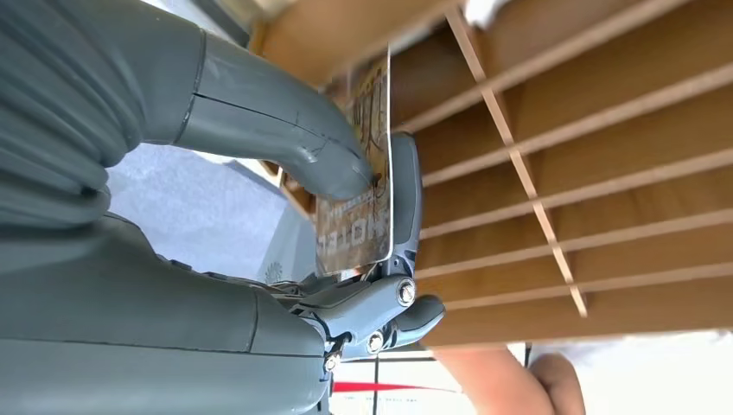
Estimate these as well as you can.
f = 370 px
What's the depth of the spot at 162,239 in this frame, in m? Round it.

2.6

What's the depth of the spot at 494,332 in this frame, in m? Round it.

0.2

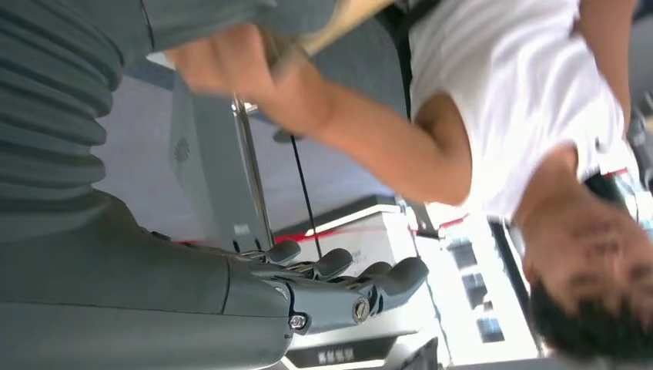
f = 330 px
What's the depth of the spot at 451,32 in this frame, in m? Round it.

0.6

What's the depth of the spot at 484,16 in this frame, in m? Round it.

0.6

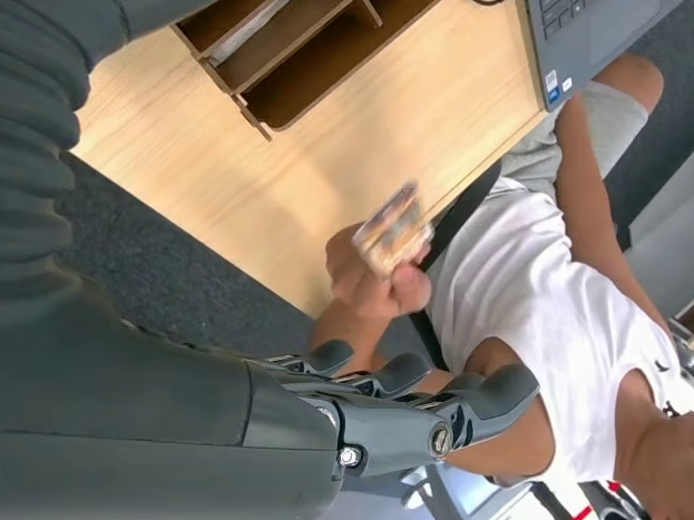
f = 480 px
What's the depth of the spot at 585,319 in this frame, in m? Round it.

0.7

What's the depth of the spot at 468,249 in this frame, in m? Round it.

0.8

